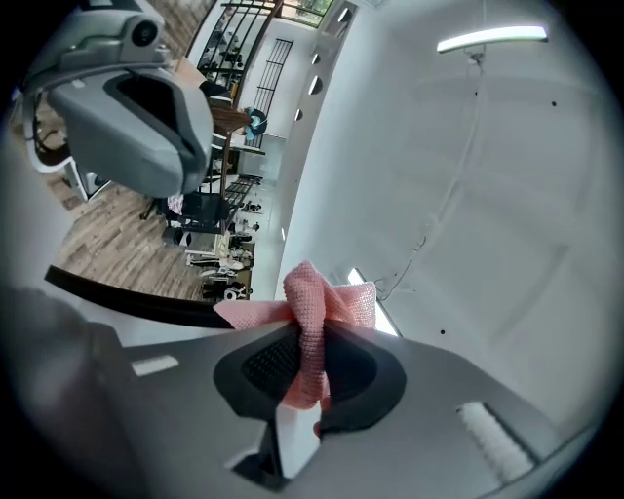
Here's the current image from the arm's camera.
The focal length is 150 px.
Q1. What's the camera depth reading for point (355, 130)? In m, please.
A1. 1.97

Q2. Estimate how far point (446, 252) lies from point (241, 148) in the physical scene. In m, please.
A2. 7.87

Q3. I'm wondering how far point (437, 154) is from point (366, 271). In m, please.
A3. 2.24

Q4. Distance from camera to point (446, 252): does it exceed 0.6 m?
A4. yep

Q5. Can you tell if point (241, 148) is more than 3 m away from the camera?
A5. yep

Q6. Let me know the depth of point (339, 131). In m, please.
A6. 1.92

